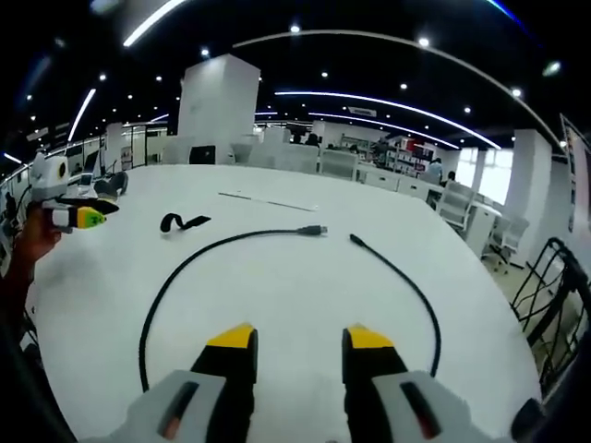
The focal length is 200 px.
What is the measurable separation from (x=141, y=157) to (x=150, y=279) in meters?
7.063

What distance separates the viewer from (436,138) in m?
4.602

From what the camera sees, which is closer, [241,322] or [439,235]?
[241,322]

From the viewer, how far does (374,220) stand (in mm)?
465

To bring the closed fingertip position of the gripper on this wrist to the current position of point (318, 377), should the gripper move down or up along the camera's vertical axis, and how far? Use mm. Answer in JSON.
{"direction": "down", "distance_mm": 57}

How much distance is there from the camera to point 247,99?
2767 mm

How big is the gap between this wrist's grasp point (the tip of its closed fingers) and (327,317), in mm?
66

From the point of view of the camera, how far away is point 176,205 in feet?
1.418

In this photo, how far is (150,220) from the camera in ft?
1.118

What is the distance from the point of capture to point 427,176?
3291mm

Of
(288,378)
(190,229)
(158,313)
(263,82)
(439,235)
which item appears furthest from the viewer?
(263,82)

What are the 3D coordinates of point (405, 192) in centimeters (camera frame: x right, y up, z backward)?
(129.0, 50.6, -202.6)

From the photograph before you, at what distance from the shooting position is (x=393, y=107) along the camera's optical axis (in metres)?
4.193

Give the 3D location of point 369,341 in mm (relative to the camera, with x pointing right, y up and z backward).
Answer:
(36, -53, -81)

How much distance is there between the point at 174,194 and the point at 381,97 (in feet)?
17.313

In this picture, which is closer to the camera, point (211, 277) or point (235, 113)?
point (211, 277)

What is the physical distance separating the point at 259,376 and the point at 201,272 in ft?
0.496

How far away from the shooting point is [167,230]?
0.288 metres

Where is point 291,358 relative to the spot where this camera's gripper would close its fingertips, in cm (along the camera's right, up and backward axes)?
(-1.6, -4.7, -0.9)

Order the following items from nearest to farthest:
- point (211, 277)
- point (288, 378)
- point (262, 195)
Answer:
point (288, 378) < point (211, 277) < point (262, 195)

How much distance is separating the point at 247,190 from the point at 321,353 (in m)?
0.544

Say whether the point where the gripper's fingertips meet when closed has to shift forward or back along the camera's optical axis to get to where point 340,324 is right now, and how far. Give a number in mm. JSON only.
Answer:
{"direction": "forward", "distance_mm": 47}

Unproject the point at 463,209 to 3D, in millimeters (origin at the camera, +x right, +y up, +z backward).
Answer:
(2034, 317, -1733)

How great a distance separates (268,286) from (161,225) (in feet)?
0.748

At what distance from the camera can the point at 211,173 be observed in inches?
34.38

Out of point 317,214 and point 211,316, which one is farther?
point 317,214

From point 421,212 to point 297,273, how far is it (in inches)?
24.04
